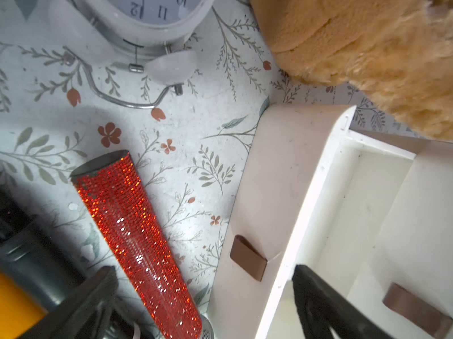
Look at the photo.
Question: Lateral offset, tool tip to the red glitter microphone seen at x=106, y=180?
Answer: 6.3 cm left or so.

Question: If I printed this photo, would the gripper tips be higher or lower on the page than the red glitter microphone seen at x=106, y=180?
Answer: The gripper tips are lower in the photo.

